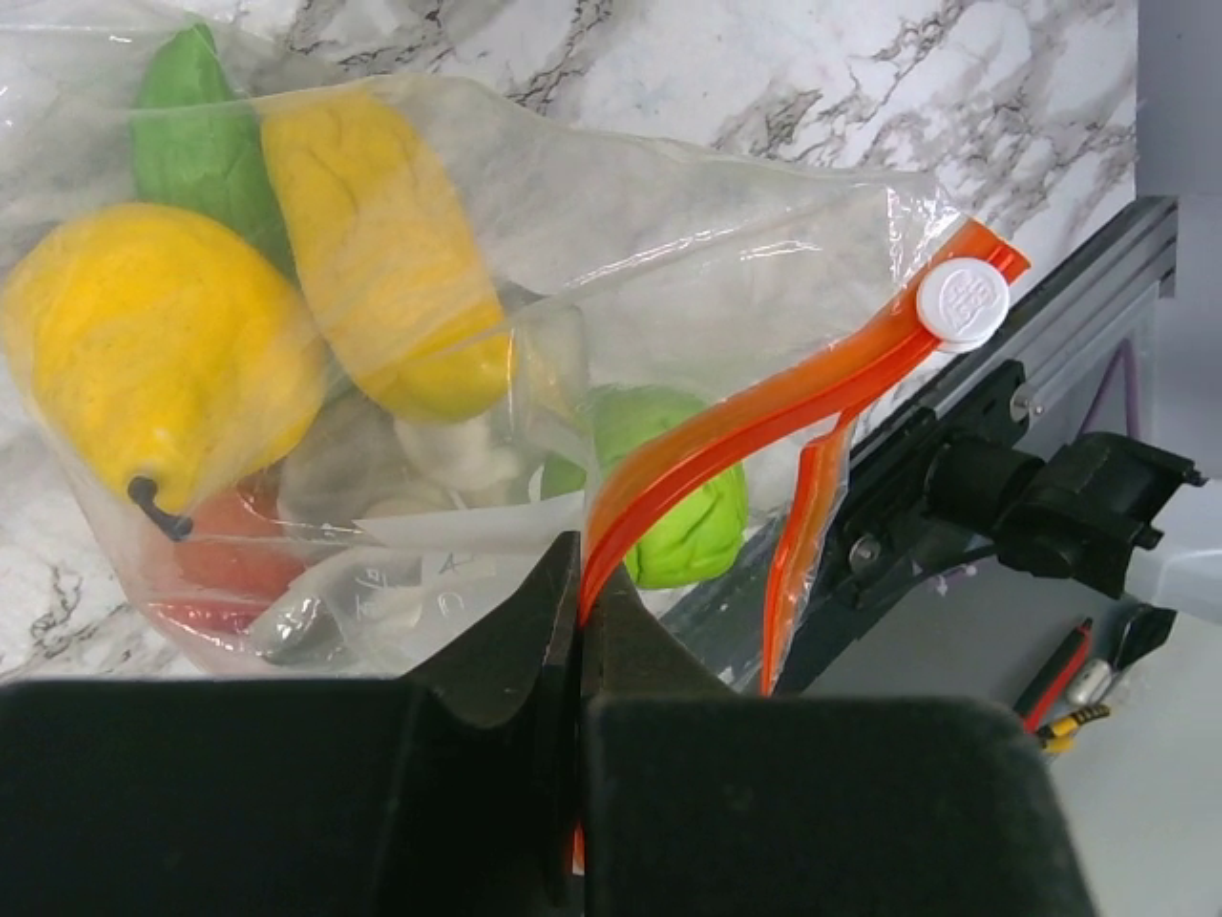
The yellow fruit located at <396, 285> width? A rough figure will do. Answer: roughly 62mm
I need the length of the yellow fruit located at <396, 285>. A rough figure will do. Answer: roughly 118mm
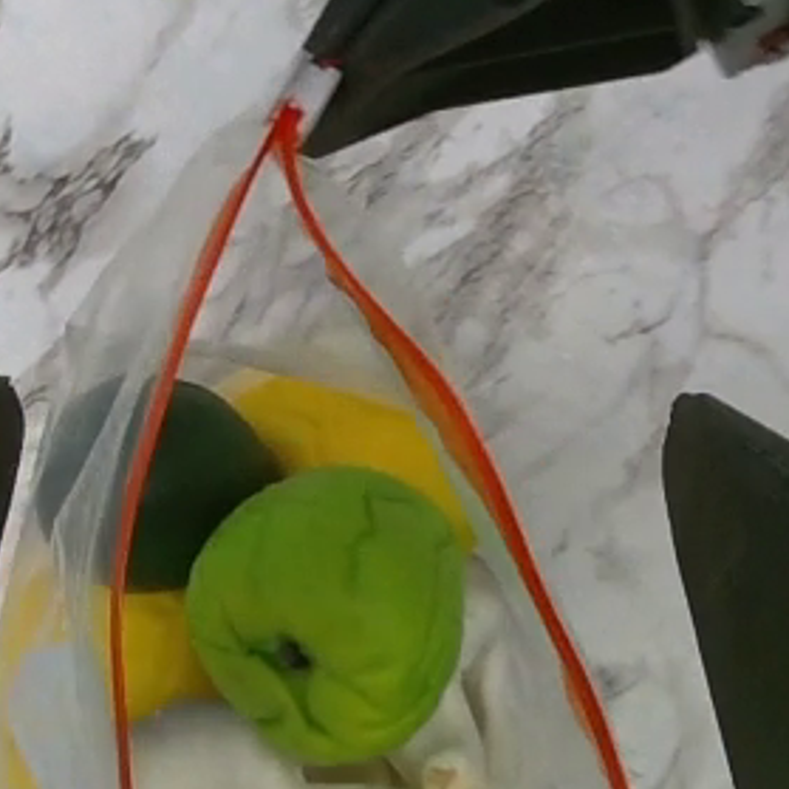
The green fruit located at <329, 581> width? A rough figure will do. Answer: roughly 67mm
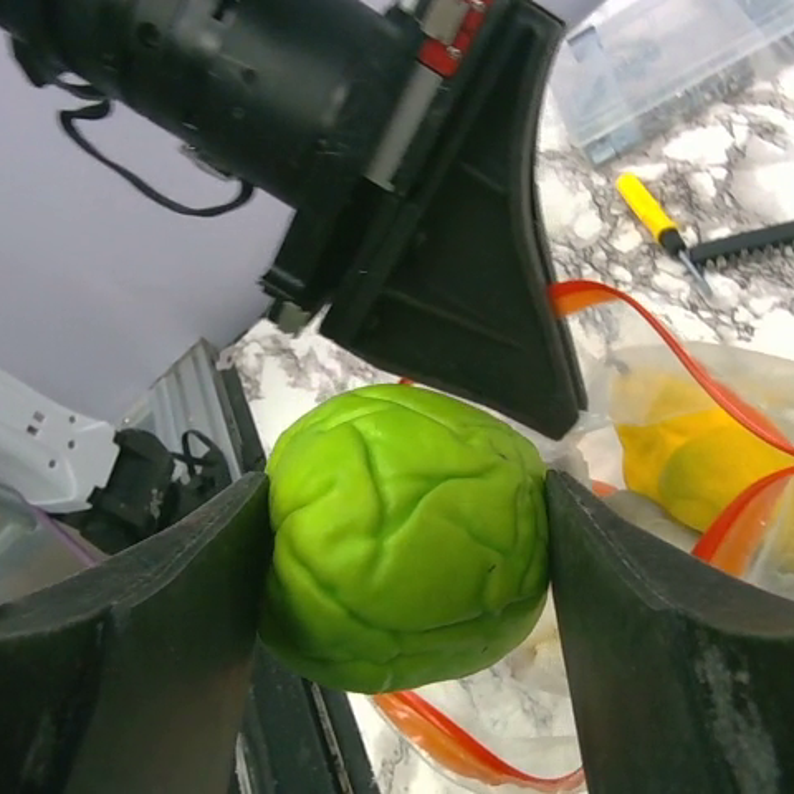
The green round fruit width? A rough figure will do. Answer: roughly 54mm
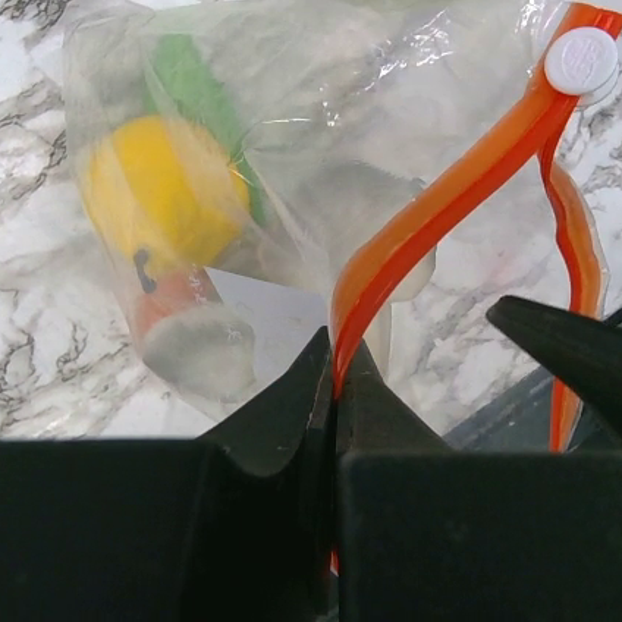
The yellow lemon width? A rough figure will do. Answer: roughly 78mm
